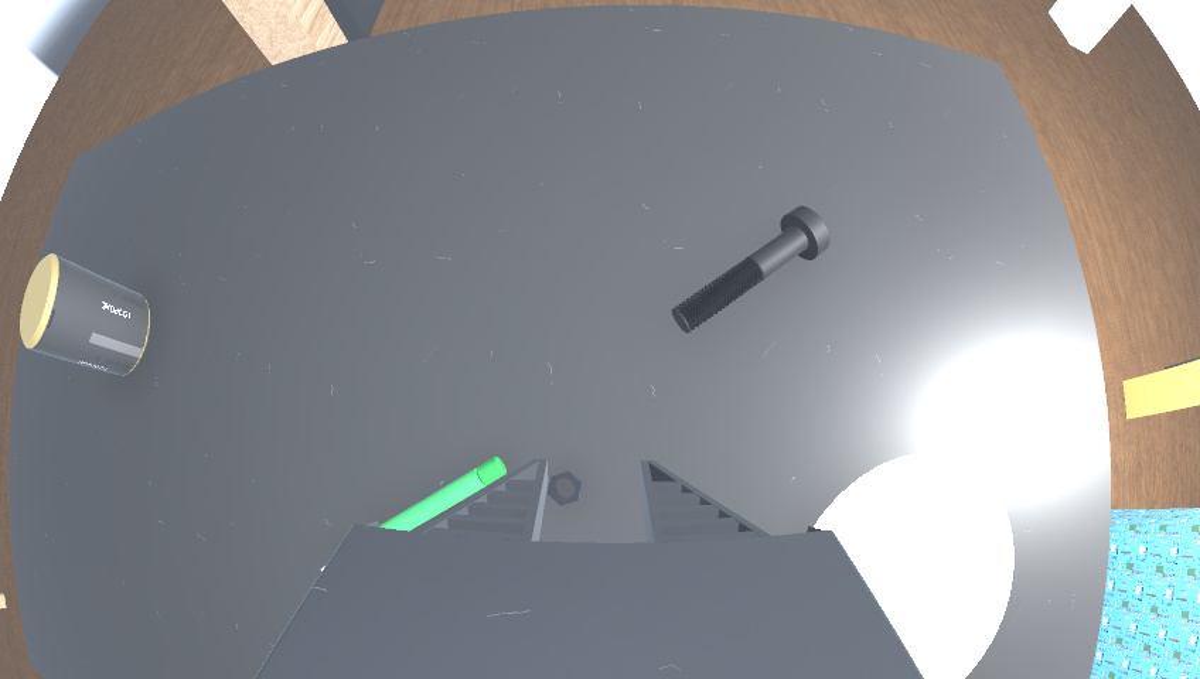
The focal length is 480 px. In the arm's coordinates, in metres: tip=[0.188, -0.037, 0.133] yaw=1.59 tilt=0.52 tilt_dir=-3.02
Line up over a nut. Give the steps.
Nut: pixel (556, 495)
Going straight down, the gripper lands at: (606, 463)
Error right in the picture ≈ -0.024 m
Error up in the picture ≈ -0.018 m
Picture right, in the arm's axes = (cos(yaw), sin(yaw)) = (cos(1.59), sin(1.59)) = (-0.019, 1.000)
Picture up, in the arm's axes = (-sin(yaw), cos(yaw)) = (-1.000, -0.019)
Move = error right · picture right + error up · picture up = -0.024 · (-0.019, 1.000) + (-0.018) · (-1.000, -0.019) = (0.018, -0.024) m
Goal = tip + move = (0.188, -0.037) + (0.018, -0.024) = (0.206, -0.061) m
Length of the move = √(0.018² + (-0.024)²) = 0.030 m
Already lined up (within 0.02 m)? 0.030 ≥ 0.02, so no
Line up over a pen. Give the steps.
Pen: pixel (447, 495)
Going straight down, the gripper lands at: (606, 463)
Error right in the picture ≈ -0.082 m
Error up in the picture ≈ -0.020 m
Picture right, in the arm's axes = (cos(yaw), sin(yaw)) = (cos(1.59), sin(1.59)) = (-0.019, 1.000)
Picture up, in the arm's axes = (-sin(yaw), cos(yaw)) = (-1.000, -0.019)
Move = error right · picture right + error up · picture up = -0.082 · (-0.019, 1.000) + (-0.020) · (-1.000, -0.019) = (0.022, -0.082) m
Goal = tip + move = (0.188, -0.037) + (0.022, -0.082) = (0.210, -0.119) m
Length of the move = √(0.022² + (-0.082)²) = 0.085 m
Already lined up (within 0.02 m)? 0.085 ≥ 0.02, so no
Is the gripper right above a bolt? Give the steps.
Bolt: pixel (756, 266)
Going straight down, the gripper lands at: (606, 463)
Error right in the picture ≈ 0.080 m
Error up in the picture ≈ 0.102 m
Picture right, in the arm's axes = (cos(yaw), sin(yaw)) = (cos(1.59), sin(1.59)) = (-0.019, 1.000)
Picture up, in the arm's axes = (-sin(yaw), cos(yaw)) = (-1.000, -0.019)
Move = error right · picture right + error up · picture up = 0.080 · (-0.019, 1.000) + 0.102 · (-1.000, -0.019) = (-0.104, 0.078) m
Goal = tip + move = (0.188, -0.037) + (-0.104, 0.078) = (0.084, 0.041) m
Length of the move = √((-0.104)² + 0.078²) = 0.130 m
Lined up (within 0.02 m)? 0.130 ≥ 0.02, so no
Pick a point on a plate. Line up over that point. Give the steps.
Plate: pixel (930, 555)
Going straight down, the gripper lands at: (606, 463)
Error right in the picture ≈ 0.194 m
Error up in the picture ≈ -0.066 m
Picture right, in the arm's axes = (cos(yaw), sin(yaw)) = (cos(1.59), sin(1.59)) = (-0.019, 1.000)
Picture up, in the arm's axes = (-sin(yaw), cos(yaw)) = (-1.000, -0.019)
Move = error right · picture right + error up · picture up = 0.194 · (-0.019, 1.000) + (-0.066) · (-1.000, -0.019) = (0.062, 0.195) m
Goal = tip + move = (0.188, -0.037) + (0.062, 0.195) = (0.250, 0.158) m
Length of the move = √(0.062² + 0.195²) = 0.205 m
Already lined up (within 0.02 m)? 0.205 ≥ 0.02, so no
